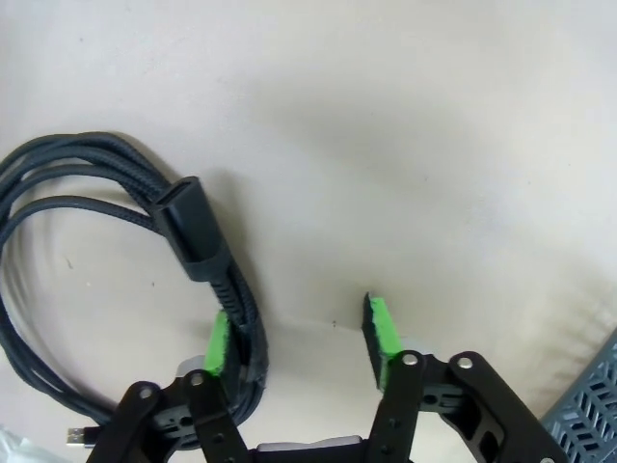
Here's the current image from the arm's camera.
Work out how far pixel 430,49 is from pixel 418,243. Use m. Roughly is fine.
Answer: About 0.08m apart.
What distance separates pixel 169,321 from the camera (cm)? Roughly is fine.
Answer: Roughly 15cm.
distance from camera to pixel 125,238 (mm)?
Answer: 134mm from the camera.
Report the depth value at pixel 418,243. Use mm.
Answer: It's about 147mm away.
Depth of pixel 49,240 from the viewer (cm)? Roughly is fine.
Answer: About 13cm from the camera.
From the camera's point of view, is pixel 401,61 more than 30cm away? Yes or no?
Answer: No
